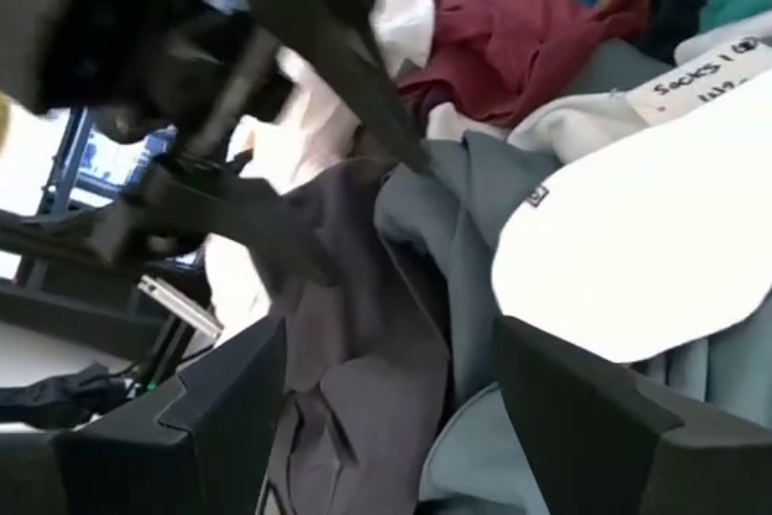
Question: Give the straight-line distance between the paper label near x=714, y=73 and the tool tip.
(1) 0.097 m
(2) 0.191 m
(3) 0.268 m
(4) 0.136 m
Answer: (2) 0.191 m

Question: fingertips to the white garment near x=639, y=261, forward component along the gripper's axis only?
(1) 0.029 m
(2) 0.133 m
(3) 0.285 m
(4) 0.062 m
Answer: (4) 0.062 m

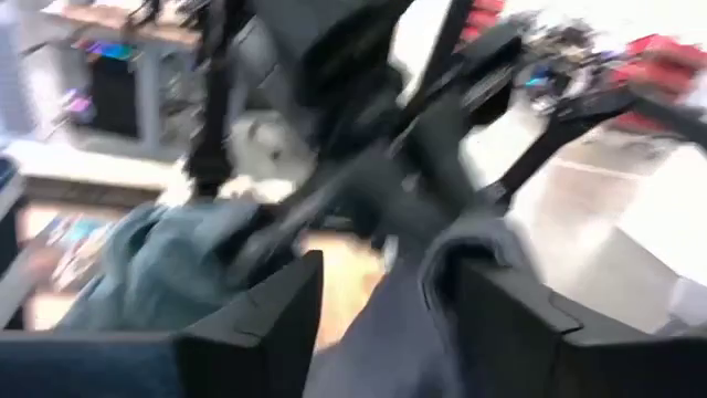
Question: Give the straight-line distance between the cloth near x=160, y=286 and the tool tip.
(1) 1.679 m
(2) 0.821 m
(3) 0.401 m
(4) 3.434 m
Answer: (3) 0.401 m

